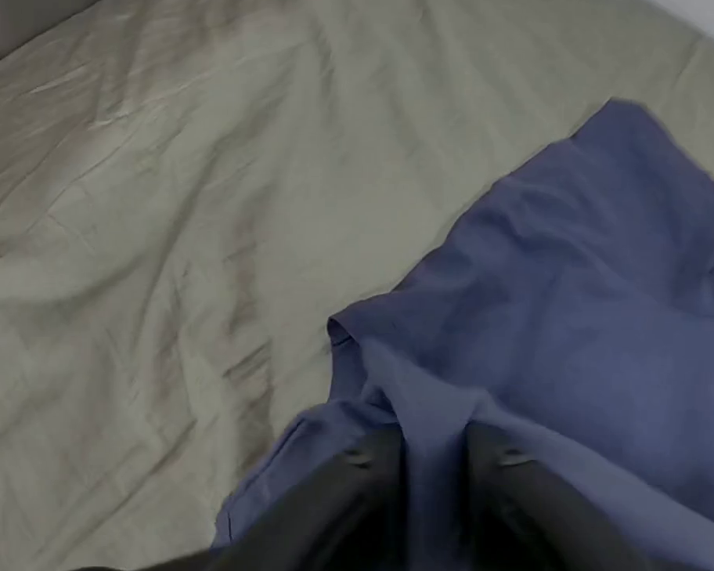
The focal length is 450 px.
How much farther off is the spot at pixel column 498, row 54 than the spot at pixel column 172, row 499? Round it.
8 in.
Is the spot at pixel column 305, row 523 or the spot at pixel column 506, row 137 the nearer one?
The spot at pixel column 305, row 523.
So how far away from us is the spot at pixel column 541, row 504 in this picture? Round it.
3 in.
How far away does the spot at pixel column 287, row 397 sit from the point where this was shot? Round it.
8 in.
